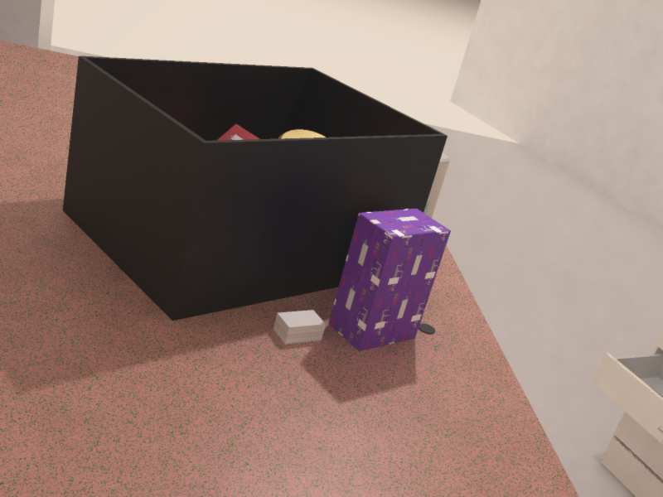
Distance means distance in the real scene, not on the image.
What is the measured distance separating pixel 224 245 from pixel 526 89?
5.384 meters

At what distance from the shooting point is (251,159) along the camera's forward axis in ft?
2.864

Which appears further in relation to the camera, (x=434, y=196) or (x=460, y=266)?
(x=460, y=266)

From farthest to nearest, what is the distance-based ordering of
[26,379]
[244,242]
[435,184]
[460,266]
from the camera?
1. [460,266]
2. [435,184]
3. [244,242]
4. [26,379]

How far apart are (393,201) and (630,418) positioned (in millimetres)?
1623

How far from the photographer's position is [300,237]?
98.7 cm

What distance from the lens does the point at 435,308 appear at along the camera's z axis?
1098 millimetres

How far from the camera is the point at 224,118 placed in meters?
1.196

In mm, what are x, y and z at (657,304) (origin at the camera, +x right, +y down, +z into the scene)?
(1556, 267, 3746)

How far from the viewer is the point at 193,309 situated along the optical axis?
3.029ft

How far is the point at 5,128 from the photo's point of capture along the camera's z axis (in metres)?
1.317

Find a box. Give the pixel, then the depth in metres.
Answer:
(388,277), 0.912 metres

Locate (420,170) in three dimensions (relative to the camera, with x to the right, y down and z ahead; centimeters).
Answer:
(12.3, -10.8, 108.4)

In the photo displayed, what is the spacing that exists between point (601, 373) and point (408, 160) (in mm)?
1389

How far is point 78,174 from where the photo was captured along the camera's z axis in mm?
1046

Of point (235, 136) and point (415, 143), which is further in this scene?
point (235, 136)

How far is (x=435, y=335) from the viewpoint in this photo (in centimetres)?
102.7

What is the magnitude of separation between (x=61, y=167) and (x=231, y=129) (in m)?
0.287
